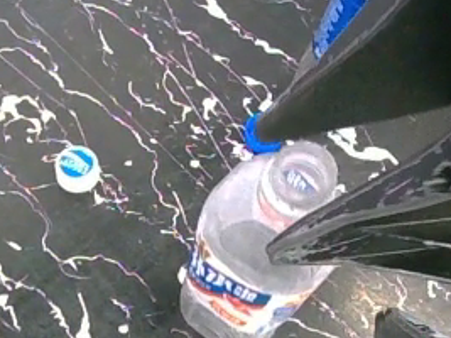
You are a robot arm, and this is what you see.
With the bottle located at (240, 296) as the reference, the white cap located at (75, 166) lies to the left in the picture.
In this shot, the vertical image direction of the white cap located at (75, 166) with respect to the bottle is up.
